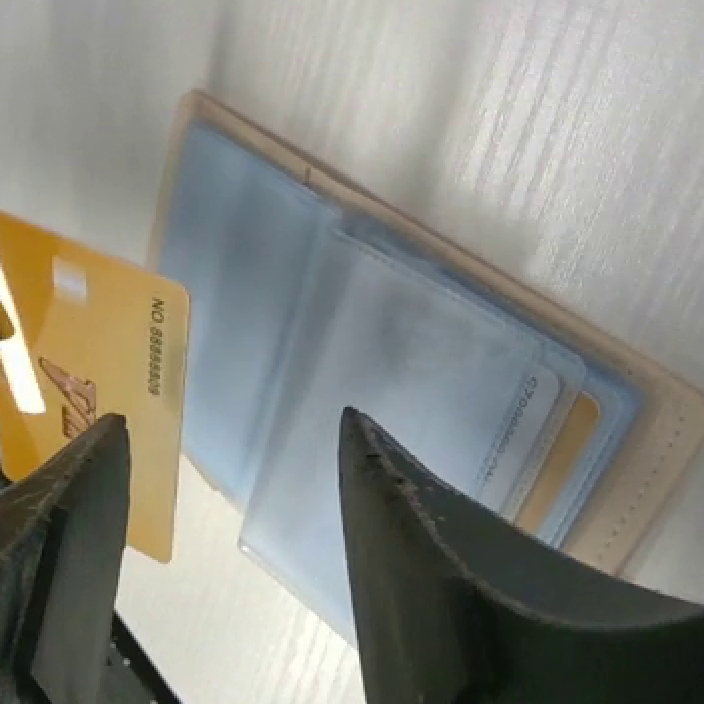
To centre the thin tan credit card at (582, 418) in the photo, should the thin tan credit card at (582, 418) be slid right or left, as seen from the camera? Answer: left
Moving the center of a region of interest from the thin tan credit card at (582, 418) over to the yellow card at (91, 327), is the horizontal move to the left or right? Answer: left
